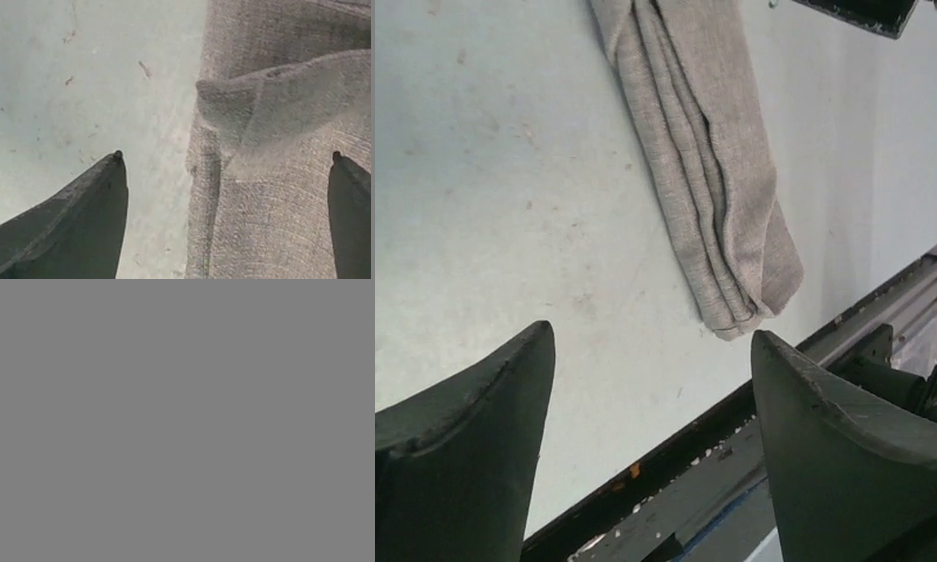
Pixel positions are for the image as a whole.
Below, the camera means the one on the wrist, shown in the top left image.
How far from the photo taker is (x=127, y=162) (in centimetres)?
23.5

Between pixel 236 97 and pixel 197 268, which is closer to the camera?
pixel 236 97

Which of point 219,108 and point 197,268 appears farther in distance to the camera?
point 197,268

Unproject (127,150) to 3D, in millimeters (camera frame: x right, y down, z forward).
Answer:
(-23, 4, 233)

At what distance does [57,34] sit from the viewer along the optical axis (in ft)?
0.750

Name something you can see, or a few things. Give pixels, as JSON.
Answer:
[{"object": "napkin", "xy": [318, 180]}]

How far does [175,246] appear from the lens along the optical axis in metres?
0.239

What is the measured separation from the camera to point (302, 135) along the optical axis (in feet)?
0.565

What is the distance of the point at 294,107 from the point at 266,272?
2.90 inches

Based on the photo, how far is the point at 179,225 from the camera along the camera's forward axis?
0.234 metres

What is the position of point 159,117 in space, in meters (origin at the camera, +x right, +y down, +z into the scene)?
(-0.010, -0.009, 0.220)

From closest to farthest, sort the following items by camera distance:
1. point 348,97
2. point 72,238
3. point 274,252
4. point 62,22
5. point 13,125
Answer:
point 72,238, point 348,97, point 274,252, point 62,22, point 13,125

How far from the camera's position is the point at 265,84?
0.518ft

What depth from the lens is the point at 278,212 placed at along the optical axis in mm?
197

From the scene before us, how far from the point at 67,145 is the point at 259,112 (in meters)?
0.112

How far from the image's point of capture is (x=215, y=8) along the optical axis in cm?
18.1

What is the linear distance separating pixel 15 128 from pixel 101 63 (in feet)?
0.196

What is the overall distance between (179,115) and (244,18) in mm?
54
